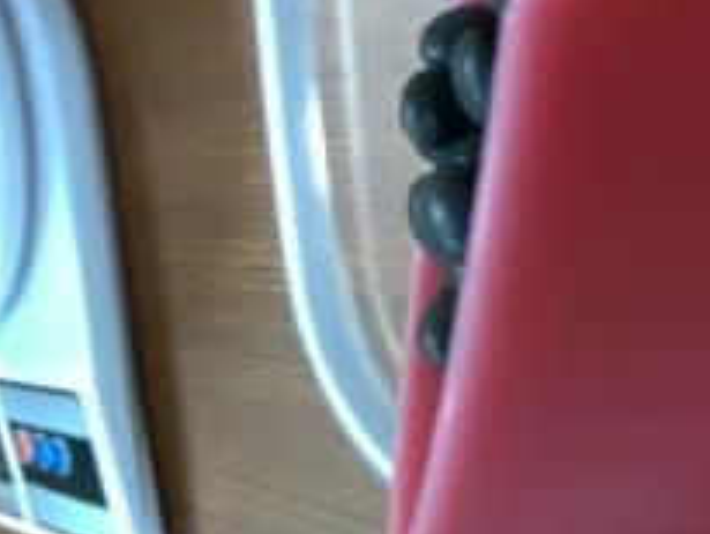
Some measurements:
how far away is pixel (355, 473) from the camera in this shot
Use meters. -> 0.285
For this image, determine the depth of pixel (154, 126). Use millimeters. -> 335
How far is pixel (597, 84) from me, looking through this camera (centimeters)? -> 6.6
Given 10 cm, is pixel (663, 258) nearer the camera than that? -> Yes
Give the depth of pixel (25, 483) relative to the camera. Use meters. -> 0.398
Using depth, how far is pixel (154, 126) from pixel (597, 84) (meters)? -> 0.280
